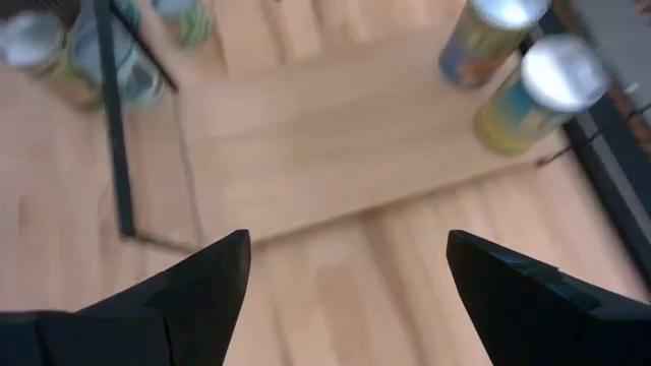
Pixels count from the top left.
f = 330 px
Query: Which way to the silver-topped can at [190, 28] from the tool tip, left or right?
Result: The silver-topped can at [190, 28]? left.
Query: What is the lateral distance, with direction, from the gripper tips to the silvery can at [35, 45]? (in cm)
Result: From here, 31.3 cm left.
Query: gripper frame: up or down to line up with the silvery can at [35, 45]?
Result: The gripper should go up.
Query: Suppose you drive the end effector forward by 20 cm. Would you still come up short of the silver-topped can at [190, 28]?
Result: Yes.
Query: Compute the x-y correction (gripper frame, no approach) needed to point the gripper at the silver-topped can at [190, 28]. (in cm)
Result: It's 18.4 cm left and 9.6 cm up.
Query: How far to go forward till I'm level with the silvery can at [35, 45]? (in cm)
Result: 27.8 cm.
